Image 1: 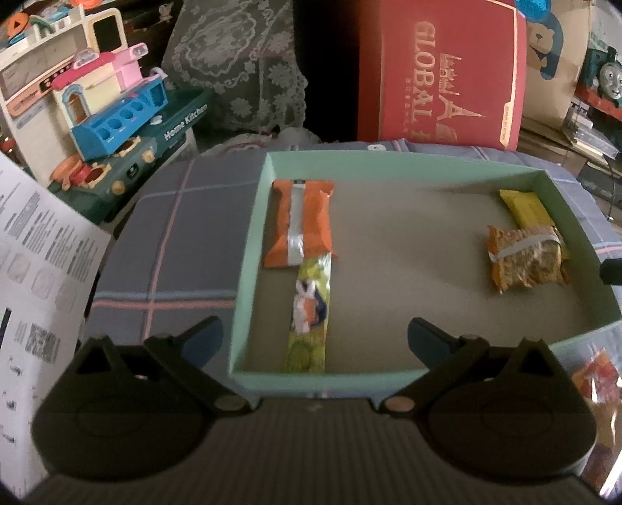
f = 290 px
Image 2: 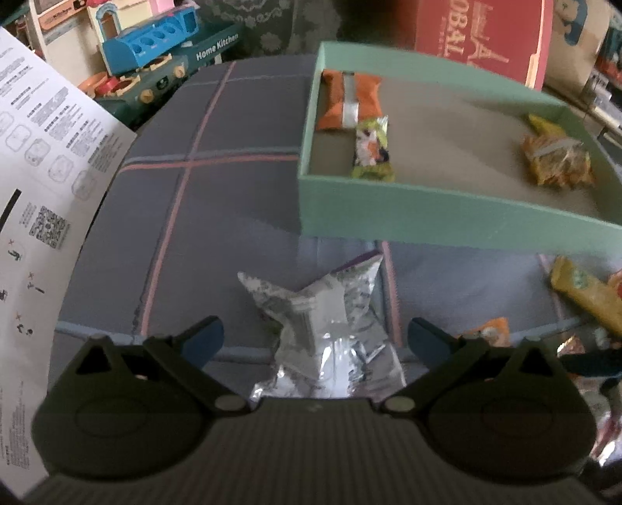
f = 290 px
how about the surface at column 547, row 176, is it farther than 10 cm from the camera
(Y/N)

Y

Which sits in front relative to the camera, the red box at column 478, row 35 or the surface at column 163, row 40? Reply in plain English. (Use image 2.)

Comparing the red box at column 478, row 35 with the surface at column 163, row 40, the nearer to the camera is the red box at column 478, row 35.

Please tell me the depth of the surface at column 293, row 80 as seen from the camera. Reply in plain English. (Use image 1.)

Along the camera's viewing axis, the surface at column 293, row 80 is 69.4 cm out.

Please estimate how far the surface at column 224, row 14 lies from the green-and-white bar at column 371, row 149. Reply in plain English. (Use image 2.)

The straight-line distance between the surface at column 224, row 14 and the green-and-white bar at column 371, row 149 is 88.5 cm.

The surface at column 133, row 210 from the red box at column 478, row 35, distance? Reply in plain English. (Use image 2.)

The vector from the surface at column 133, row 210 to the red box at column 478, row 35 has a length of 63.4 cm.

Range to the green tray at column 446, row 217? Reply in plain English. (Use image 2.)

The green tray at column 446, row 217 sits 17.4 cm from the camera.

